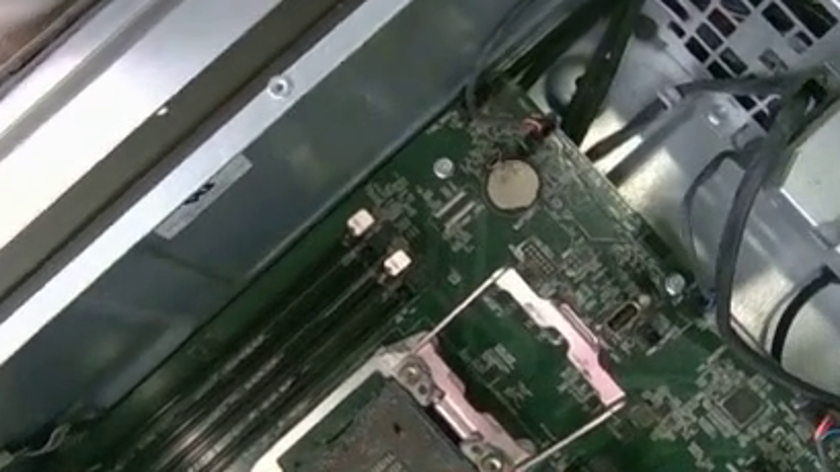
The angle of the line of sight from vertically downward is 9°.
